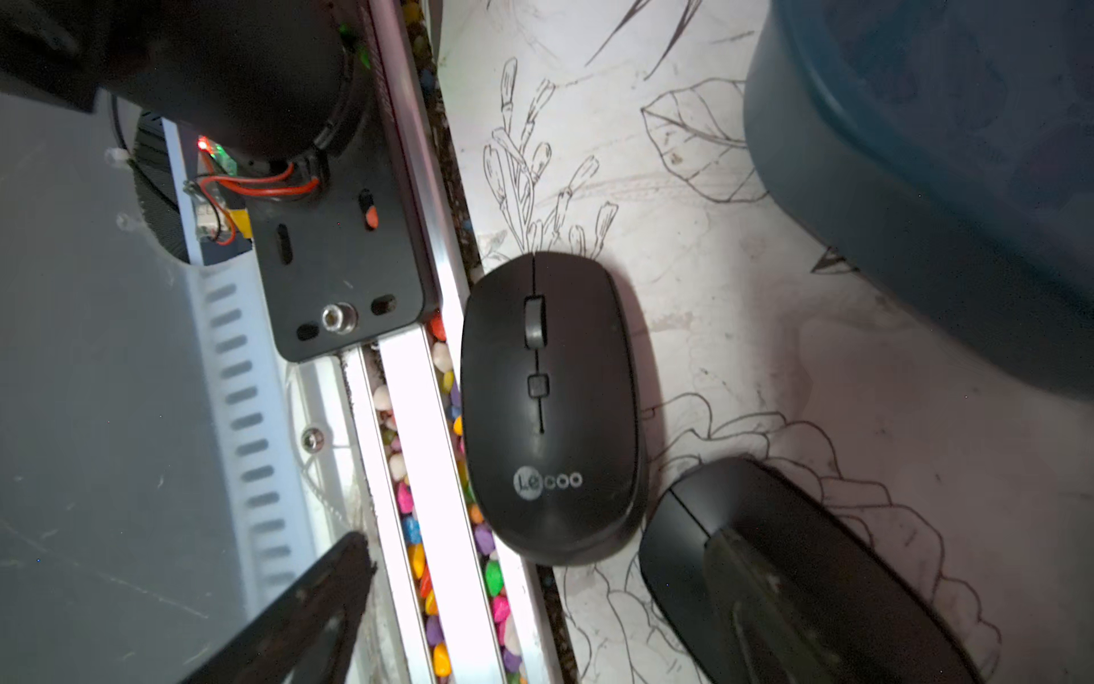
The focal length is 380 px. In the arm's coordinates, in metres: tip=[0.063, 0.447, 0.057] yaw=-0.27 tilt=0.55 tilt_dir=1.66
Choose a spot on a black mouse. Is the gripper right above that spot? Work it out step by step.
Black mouse: pixel (552, 426)
Spot straight below the gripper: (550, 529)
Error right in the picture ≈ 0.001 m
Error up in the picture ≈ 0.027 m
Picture right, in the arm's axes = (cos(yaw), sin(yaw)) = (cos(-0.27), sin(-0.27)) = (0.964, -0.267)
Picture up, in the arm's axes = (-sin(yaw), cos(yaw)) = (0.267, 0.964)
Move = error right × picture right + error up × picture up = 0.001 × (0.964, -0.267) + 0.027 × (0.267, 0.964) = (0.008, 0.026) m
Target = tip + move = (0.063, 0.447) + (0.008, 0.026) = (0.071, 0.473) m
Length of the move = √(0.008² + 0.026²) = 0.027 m
Lined up (within 0.02 m)? 0.027 ≥ 0.02, so no
